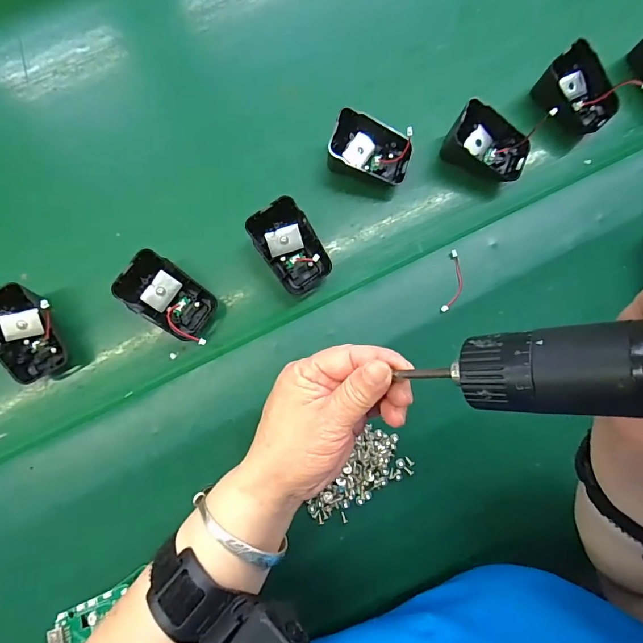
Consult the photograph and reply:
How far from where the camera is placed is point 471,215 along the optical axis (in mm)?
360

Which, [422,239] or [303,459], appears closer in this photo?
[303,459]

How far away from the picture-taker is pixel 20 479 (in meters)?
0.316

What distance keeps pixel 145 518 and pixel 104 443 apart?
0.065 m

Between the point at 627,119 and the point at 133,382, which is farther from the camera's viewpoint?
the point at 627,119

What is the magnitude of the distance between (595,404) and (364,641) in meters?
0.211

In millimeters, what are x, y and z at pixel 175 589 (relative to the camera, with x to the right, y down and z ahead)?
(-80, 146, 225)

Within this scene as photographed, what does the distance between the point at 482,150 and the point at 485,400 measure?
257 mm

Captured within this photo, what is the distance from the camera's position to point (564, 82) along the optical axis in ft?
1.166

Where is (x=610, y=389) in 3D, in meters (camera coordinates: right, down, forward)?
(0.100, 0.024, 0.143)

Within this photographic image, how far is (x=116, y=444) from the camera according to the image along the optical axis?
0.321 meters

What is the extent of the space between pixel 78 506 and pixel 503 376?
0.320 metres

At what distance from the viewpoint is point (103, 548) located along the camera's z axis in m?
0.311

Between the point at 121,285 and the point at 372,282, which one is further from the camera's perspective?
the point at 372,282

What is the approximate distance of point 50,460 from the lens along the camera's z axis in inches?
12.55

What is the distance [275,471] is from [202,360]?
141 mm

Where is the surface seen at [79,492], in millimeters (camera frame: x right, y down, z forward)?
(-185, 130, 315)

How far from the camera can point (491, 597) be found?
251mm

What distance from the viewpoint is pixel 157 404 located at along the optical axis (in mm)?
329

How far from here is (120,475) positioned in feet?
1.040

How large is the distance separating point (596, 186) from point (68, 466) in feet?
1.630

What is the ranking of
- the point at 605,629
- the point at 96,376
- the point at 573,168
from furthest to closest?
the point at 573,168
the point at 96,376
the point at 605,629

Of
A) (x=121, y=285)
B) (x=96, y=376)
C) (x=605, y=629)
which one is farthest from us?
(x=96, y=376)
